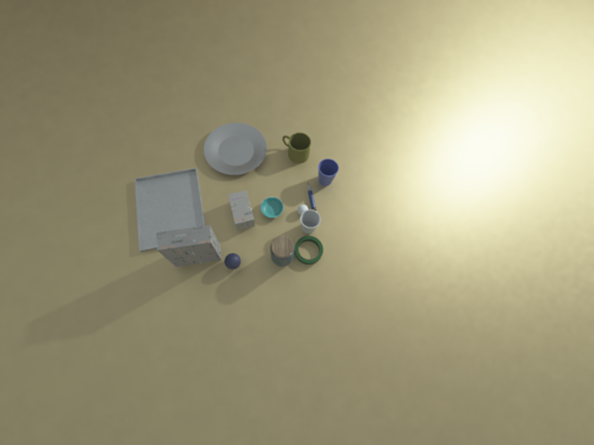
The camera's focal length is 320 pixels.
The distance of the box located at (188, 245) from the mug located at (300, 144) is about 2 ft.
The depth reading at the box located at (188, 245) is 3 ft.
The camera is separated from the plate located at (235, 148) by 4 ft.
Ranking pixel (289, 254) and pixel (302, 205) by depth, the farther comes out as pixel (302, 205).
